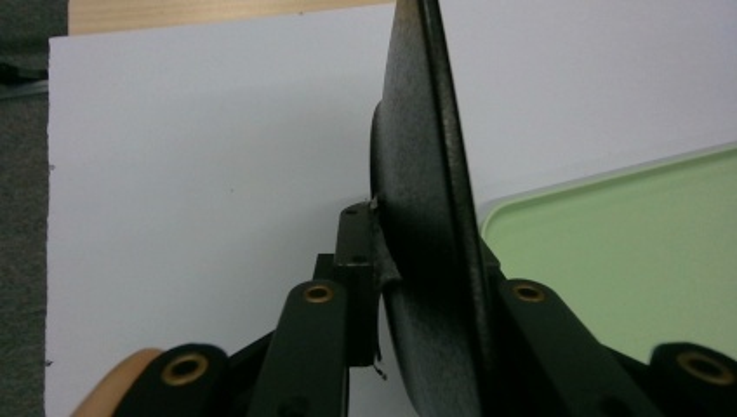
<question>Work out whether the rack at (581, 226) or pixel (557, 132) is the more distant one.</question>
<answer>No rack visible.</answer>
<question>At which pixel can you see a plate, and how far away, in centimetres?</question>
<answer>(426, 216), 7.5 cm</answer>
